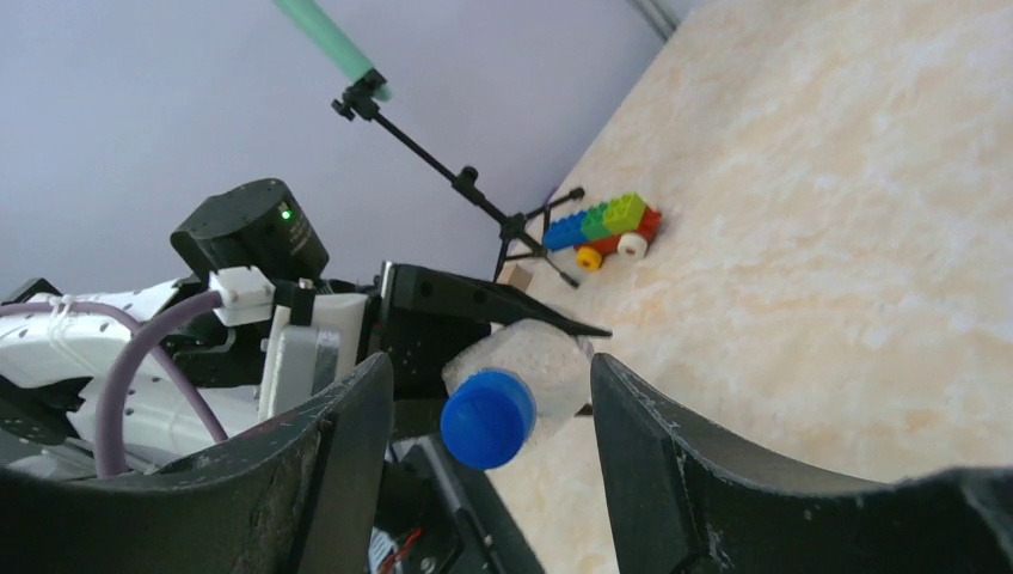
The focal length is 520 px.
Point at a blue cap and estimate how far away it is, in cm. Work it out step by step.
Position in the image: (486, 419)
Endpoints: (453, 455), (523, 384)
Span in the image = sqrt((523 - 453)^2 + (455 - 384)^2) = 100 px
Real span ≈ 3.4 cm
Depth = focal length * real span / span in the image = 520 * 3.4 / 100 = 17.7 cm
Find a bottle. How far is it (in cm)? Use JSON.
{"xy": [511, 391], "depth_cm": 17.6}
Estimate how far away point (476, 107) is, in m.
0.783
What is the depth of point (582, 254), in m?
0.558
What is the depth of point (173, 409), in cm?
44.5
